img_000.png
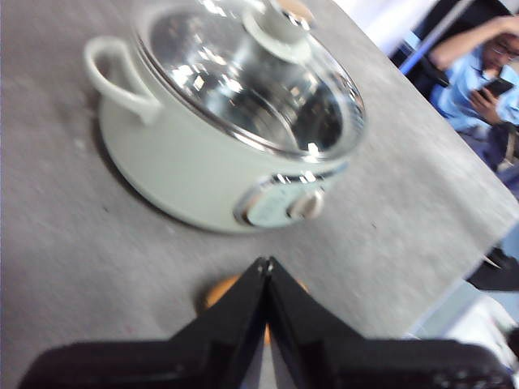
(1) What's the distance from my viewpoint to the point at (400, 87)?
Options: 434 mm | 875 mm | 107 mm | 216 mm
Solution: 875 mm
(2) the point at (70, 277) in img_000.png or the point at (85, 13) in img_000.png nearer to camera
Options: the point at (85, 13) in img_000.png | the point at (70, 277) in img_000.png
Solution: the point at (70, 277) in img_000.png
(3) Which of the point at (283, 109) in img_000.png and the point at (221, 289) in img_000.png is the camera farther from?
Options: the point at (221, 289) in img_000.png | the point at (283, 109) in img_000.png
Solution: the point at (283, 109) in img_000.png
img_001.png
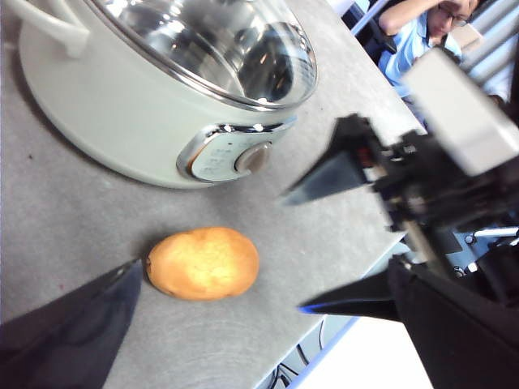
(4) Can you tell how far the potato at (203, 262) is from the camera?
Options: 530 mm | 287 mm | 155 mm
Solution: 287 mm
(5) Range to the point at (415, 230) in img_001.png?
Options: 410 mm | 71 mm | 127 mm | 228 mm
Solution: 228 mm
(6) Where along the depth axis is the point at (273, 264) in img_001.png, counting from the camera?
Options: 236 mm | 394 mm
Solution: 394 mm
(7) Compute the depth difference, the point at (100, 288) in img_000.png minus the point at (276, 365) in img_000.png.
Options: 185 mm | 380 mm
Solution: 185 mm
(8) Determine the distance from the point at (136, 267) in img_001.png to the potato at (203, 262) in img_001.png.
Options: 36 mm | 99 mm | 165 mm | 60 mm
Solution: 165 mm
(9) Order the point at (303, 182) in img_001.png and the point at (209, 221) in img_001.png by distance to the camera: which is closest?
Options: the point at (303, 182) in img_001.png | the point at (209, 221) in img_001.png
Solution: the point at (303, 182) in img_001.png
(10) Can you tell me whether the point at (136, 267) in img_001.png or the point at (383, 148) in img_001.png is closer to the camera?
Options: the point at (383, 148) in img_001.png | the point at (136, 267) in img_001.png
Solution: the point at (136, 267) in img_001.png
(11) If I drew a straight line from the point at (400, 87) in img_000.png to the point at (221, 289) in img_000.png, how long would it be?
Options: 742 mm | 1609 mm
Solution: 742 mm
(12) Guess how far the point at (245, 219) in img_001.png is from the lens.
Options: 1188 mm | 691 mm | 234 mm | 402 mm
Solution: 402 mm
